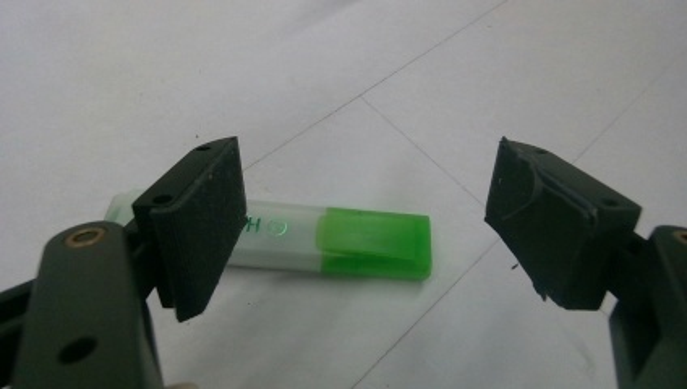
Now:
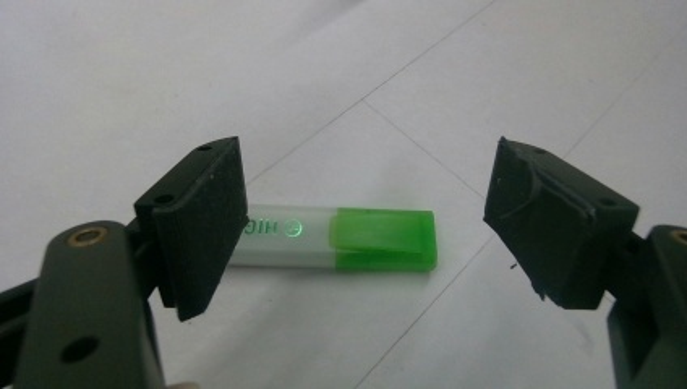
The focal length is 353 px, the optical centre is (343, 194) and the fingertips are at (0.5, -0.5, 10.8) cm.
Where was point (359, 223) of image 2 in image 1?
[349, 225]
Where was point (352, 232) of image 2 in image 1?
[341, 234]
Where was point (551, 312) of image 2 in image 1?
[551, 324]
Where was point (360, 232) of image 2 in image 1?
[350, 234]
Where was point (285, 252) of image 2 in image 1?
[269, 252]
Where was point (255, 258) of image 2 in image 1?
[236, 258]
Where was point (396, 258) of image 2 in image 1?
[387, 264]
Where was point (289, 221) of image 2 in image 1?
[273, 219]
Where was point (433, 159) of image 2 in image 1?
[431, 161]
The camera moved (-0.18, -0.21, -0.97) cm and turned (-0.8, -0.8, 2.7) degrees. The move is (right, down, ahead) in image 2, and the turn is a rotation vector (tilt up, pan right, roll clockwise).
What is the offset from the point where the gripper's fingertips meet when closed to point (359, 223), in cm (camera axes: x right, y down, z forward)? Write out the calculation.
In image 1: (349, 225)
Lens distortion: small
Corrected for the turn = (349, 225) rotated by (0.8, 0.8, -2.7) degrees = (355, 220)
Shift in x = 355 - 359 = -4 px, too small to triangulate
Estimated depth ≈ 14.3 cm
Right of the camera = (x - centre x) · depth / focal length = (359 - 343) · 14.3 / 353 = 0.6 cm
Down from the camera = (y - centre y) · depth / focal length = (223 - 194) · 14.3 / 353 = 1.2 cm
From the fingertips = (right, down, depth) - fingertips = (0.6, 1.2, 14.3) - (0.5, -0.5, 10.8) = (0.1, 1.7, 3.5) cm
Between the fingers? no
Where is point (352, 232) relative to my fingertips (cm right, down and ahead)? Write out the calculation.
In image 1: (341, 234)
Lens distortion: small
Corrected for the turn = (341, 234) rotated by (0.8, 0.8, -2.7) degrees = (348, 229)
Shift in x = 348 - 352 = -4 px, too small to triangulate
Estimated depth ≈ 14.1 cm
Right of the camera = (x - centre x) · depth / focal length = (352 - 343) · 14.1 / 353 = 0.4 cm
Down from the camera = (y - centre y) · depth / focal length = (232 - 194) · 14.1 / 353 = 1.5 cm
From the fingertips = (right, down, depth) - fingertips = (0.4, 1.5, 14.1) - (0.5, -0.5, 10.8) = (-0.1, 2.0, 3.3) cm
Between the fingers? no
